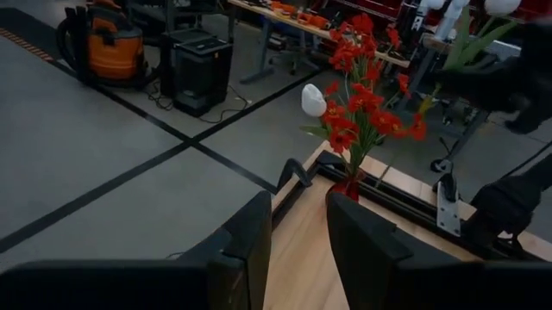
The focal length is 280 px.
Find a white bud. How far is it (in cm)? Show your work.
Position in the image: (313, 102)
Opposite edges: (302, 91), (323, 112)
Span in pixels = √((323 − 302)² + (112 − 91)²) = 30 px
Real span ≈ 4.2 cm
Distance from the camera = focal length × real span ÷ span in pixels = 280 × 4.2 ÷ 30 = 39.2 cm
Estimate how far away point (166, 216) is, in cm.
151.0
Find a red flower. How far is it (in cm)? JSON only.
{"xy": [418, 128], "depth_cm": 38.2}
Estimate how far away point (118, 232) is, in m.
1.369
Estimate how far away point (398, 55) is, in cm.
250.0
